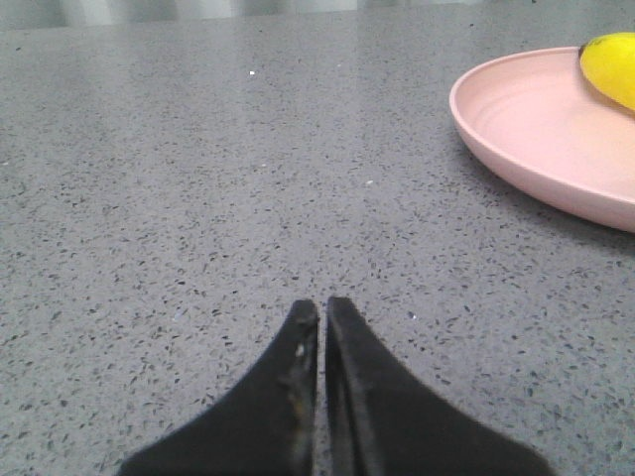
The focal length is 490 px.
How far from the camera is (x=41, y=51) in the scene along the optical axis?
50.8cm

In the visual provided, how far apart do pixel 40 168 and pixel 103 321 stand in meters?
0.152

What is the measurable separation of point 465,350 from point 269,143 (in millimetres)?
183

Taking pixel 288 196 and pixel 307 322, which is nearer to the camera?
pixel 307 322

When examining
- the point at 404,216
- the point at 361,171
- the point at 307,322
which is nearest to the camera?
the point at 307,322

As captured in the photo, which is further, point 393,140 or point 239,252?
point 393,140

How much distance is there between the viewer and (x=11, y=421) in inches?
5.95

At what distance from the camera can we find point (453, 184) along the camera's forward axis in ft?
0.825

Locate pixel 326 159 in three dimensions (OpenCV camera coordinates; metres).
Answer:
(0.005, -0.034, 0.282)

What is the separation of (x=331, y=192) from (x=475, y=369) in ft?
0.392

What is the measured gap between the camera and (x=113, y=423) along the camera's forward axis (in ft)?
0.489

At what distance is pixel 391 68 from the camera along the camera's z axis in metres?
0.408

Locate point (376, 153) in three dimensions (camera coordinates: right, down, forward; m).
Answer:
(0.034, -0.038, 0.285)

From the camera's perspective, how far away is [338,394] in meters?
0.086

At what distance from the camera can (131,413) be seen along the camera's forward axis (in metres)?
0.152

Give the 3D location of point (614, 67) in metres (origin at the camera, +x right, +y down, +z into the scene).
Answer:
(0.172, -0.087, 0.286)

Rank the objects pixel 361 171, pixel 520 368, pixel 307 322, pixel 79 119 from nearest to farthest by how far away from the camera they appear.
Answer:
pixel 307 322
pixel 520 368
pixel 361 171
pixel 79 119

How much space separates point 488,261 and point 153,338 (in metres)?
0.134

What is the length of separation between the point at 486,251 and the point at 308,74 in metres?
0.254

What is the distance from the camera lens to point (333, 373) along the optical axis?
0.095 metres

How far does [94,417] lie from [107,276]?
0.069 metres

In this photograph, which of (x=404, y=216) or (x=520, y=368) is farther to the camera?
(x=404, y=216)

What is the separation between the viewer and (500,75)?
31.5 centimetres
